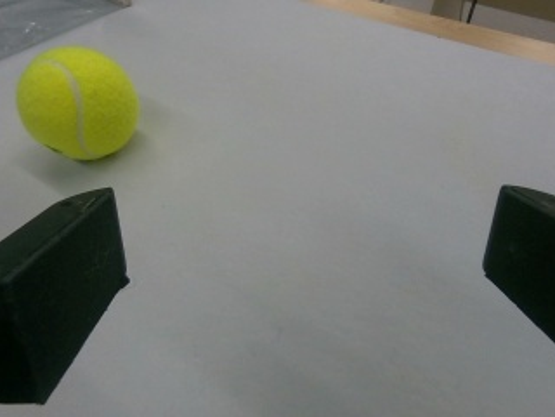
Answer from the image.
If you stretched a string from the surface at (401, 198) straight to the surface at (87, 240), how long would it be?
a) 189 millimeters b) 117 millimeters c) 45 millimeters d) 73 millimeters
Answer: a
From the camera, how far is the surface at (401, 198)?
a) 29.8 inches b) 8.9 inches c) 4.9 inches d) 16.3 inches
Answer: b
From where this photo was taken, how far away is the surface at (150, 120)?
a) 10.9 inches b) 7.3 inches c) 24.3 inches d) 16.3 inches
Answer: a
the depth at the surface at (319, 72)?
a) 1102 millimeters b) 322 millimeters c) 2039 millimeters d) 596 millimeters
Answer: b
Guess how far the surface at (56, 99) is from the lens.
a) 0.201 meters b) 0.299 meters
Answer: a
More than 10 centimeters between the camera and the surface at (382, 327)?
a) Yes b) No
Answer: a
